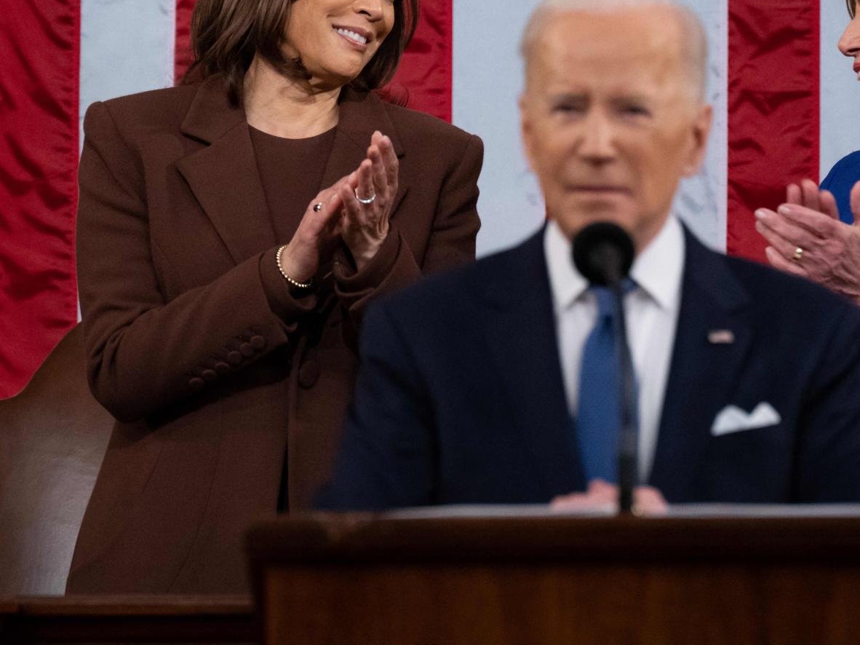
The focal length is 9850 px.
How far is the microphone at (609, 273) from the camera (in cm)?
702.3
